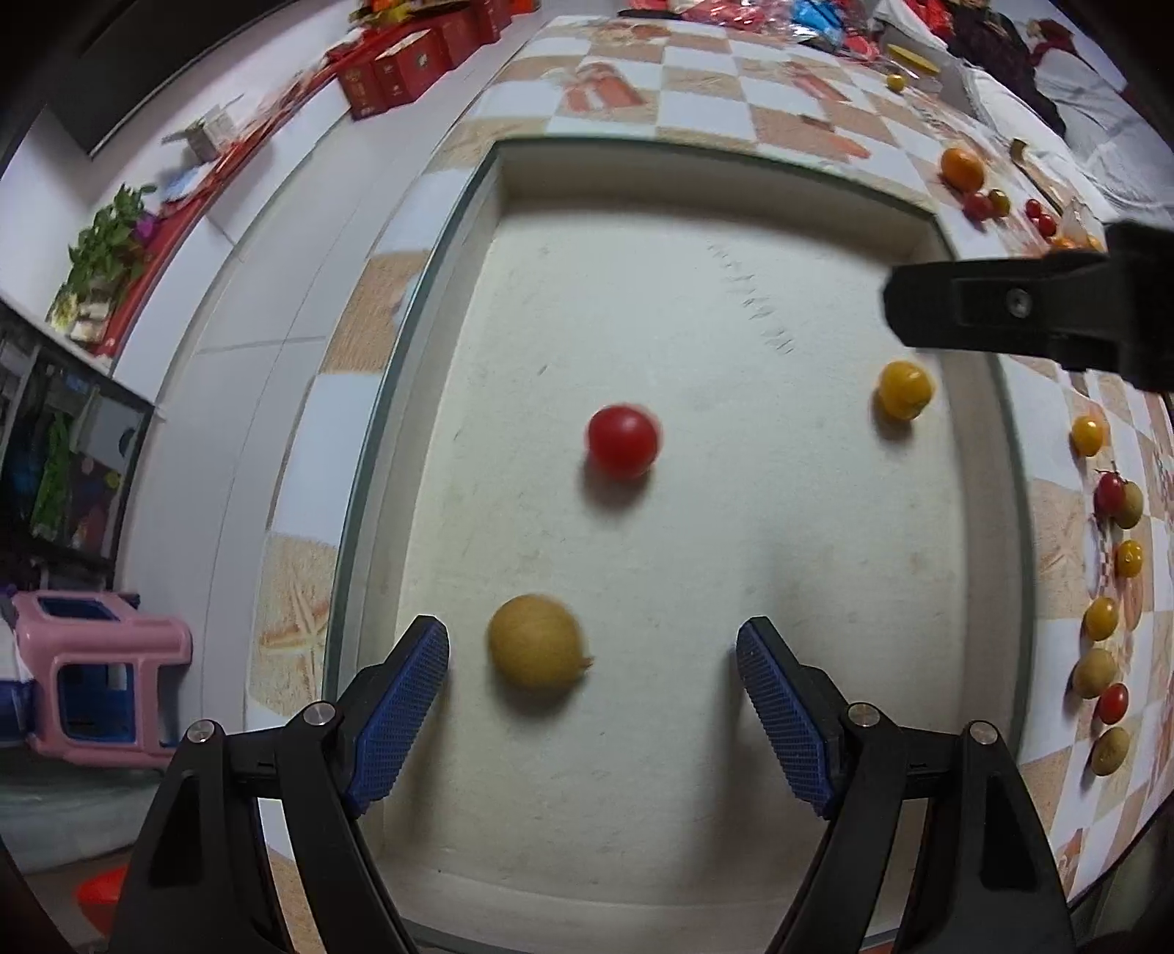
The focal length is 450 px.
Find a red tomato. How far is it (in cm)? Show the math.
Position in the image: (621, 432)
Opposite edges: (622, 404), (622, 479)
Size in the image = 479 - 404 = 75 px
Real size ≈ 2.1 cm
Depth = focal length × real size / size in the image = 450 × 2.1 / 75 = 12.6 cm
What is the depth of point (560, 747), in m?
0.119
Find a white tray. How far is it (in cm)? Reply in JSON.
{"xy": [711, 289], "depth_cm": 15.7}
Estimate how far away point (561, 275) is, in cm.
16.2
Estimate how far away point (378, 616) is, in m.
0.120
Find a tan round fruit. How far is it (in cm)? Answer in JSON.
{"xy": [536, 641], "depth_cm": 10.6}
